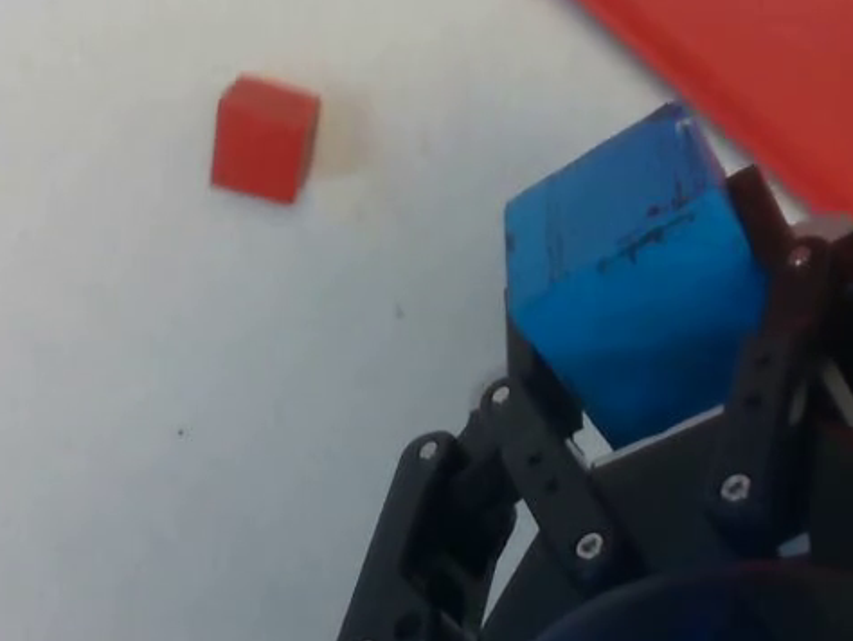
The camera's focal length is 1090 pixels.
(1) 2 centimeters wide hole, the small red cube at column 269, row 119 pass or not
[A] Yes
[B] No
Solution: [B] No
